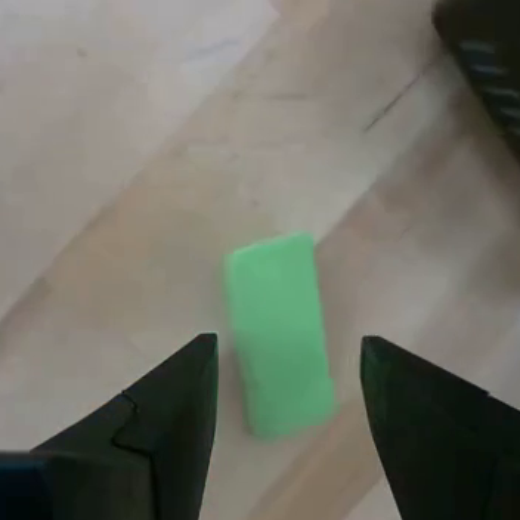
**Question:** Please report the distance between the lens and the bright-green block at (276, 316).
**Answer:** Looks like 12 centimeters.

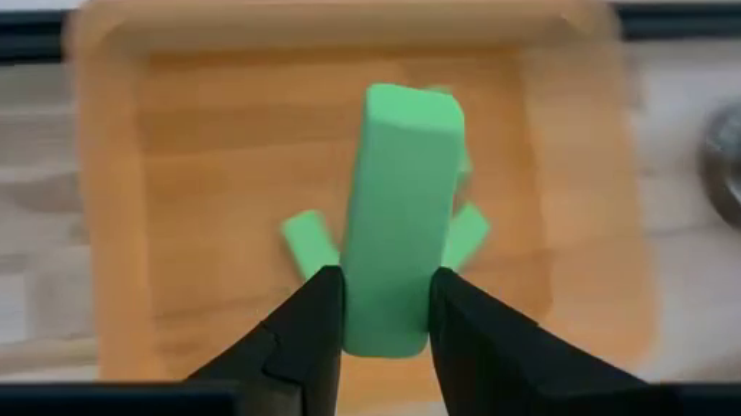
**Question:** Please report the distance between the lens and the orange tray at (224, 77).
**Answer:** Looks like 27 centimeters.

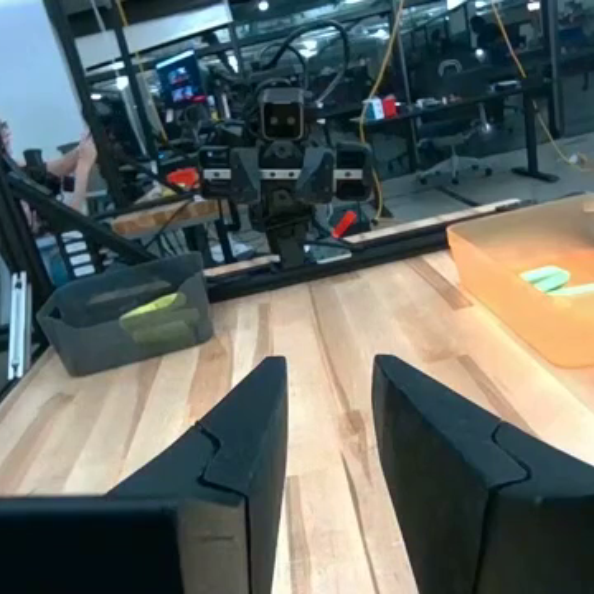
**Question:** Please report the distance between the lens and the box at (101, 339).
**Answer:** Looks like 61 centimeters.

